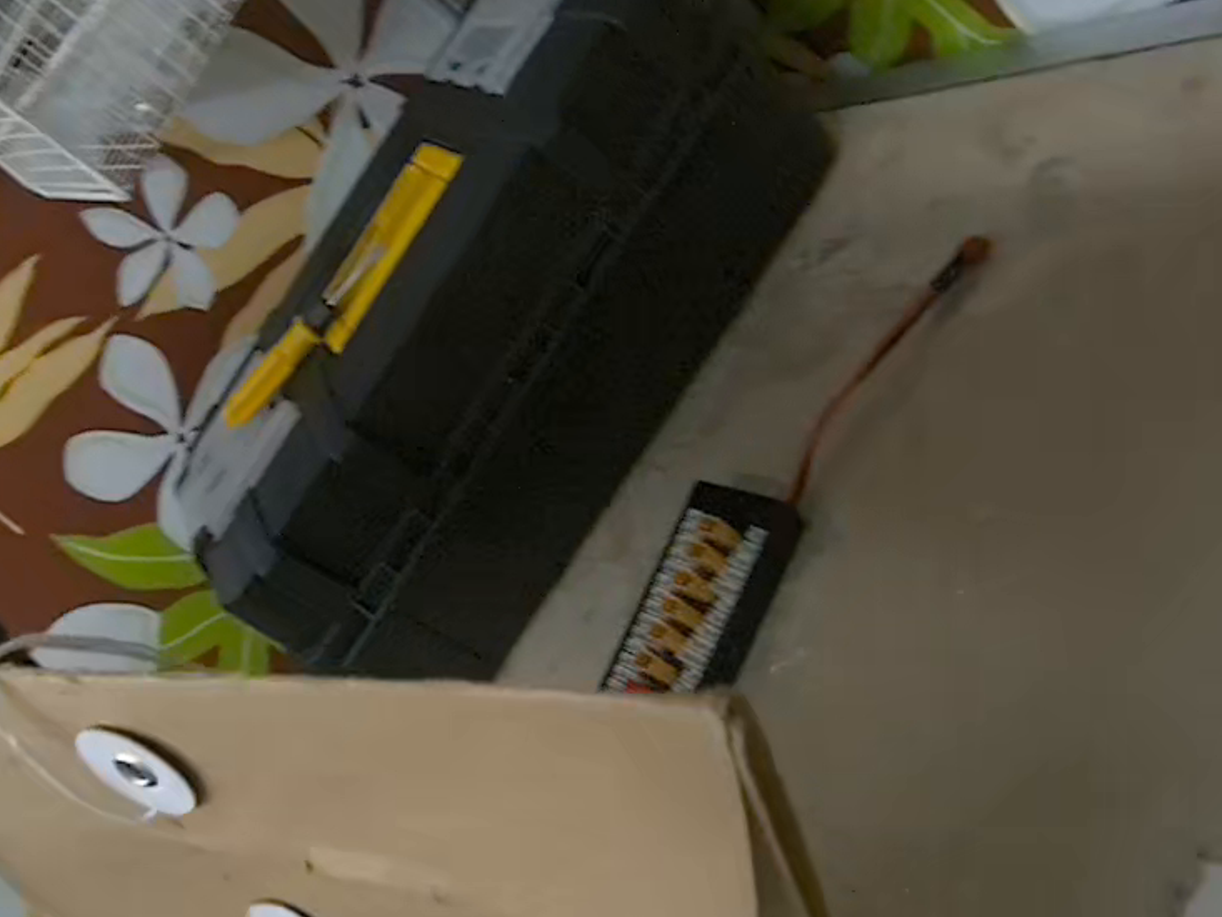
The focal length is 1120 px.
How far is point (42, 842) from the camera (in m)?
0.26
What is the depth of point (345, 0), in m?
0.81
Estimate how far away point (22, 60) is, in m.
0.68
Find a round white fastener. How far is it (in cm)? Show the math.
Pixel: (130, 769)
Opposite edges: (81, 732), (189, 813)
Size in pixels = √((189 − 81)² + (813 − 732)²) = 135 px
Real size ≈ 2.4 cm
Distance from the camera = focal length × real size / size in pixels = 1120 × 2.4 / 135 = 19.9 cm
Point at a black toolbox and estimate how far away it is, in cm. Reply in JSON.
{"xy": [585, 185], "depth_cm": 58.1}
